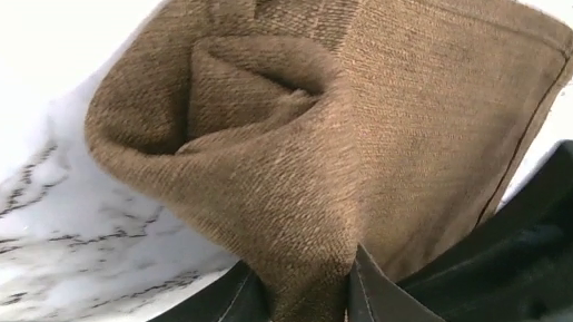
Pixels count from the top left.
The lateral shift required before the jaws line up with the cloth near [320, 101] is 5 mm to the right.
